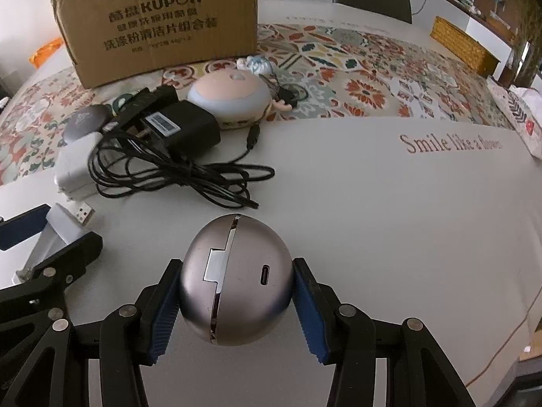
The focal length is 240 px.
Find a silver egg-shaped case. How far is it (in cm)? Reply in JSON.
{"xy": [236, 280], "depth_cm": 9.2}
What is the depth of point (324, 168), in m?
0.171
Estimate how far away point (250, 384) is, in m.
0.102
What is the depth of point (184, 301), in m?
0.094
